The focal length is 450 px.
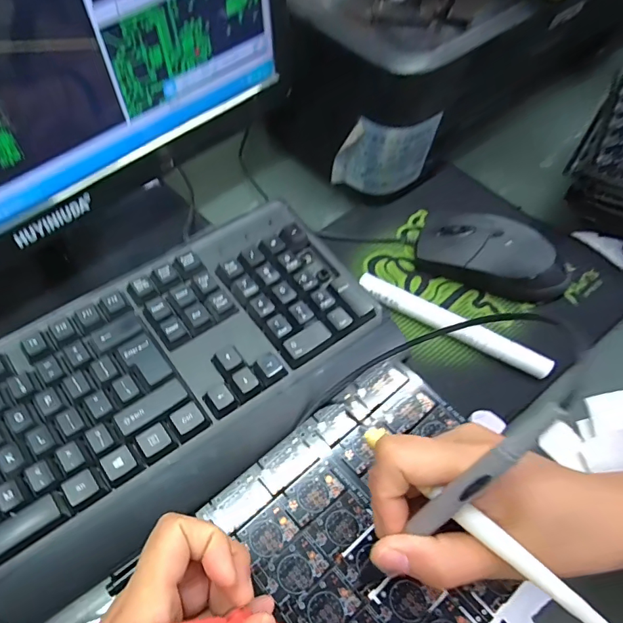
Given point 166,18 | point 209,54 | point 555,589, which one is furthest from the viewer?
point 209,54

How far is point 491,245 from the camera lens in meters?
0.36

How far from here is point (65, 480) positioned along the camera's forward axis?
0.23 m

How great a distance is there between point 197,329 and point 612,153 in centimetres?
33.0

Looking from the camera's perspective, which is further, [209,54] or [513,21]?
[513,21]

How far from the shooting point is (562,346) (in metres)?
0.35

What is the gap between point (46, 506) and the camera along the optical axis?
8.83 inches

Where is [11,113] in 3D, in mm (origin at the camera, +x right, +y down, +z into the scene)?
(-319, -206, 456)

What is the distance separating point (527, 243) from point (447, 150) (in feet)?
0.48

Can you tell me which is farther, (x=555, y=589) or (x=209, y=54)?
(x=209, y=54)

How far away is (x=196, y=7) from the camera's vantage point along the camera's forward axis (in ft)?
0.98

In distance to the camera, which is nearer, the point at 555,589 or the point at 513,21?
the point at 555,589

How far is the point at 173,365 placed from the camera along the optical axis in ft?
0.92

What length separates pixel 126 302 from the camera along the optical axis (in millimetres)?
295

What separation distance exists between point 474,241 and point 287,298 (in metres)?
0.15

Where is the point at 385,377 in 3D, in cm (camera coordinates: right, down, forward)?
(4.6, 4.7, 31.1)

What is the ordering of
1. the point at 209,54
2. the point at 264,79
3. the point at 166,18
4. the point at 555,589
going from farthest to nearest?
the point at 264,79 > the point at 209,54 > the point at 166,18 > the point at 555,589

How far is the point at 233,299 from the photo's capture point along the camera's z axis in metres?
0.31

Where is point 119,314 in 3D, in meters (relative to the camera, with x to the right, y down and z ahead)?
(-0.132, 0.003, 0.290)

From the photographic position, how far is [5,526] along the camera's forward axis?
0.709 feet

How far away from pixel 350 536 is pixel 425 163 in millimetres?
315

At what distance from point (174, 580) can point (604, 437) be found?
26.5 cm

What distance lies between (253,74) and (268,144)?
125 mm
